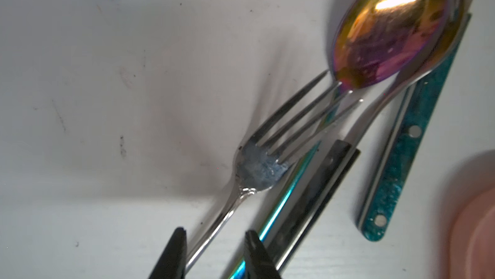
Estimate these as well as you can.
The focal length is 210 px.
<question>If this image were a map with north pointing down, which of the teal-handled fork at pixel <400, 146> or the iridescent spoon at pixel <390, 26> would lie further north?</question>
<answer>the teal-handled fork</answer>
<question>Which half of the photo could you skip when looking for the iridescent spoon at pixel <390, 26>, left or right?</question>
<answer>left</answer>
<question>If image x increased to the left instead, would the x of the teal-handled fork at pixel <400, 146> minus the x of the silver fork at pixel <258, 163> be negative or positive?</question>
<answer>negative</answer>
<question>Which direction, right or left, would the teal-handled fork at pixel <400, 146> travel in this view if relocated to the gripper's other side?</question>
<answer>left</answer>
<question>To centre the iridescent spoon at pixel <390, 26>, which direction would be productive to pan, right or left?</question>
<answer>right</answer>
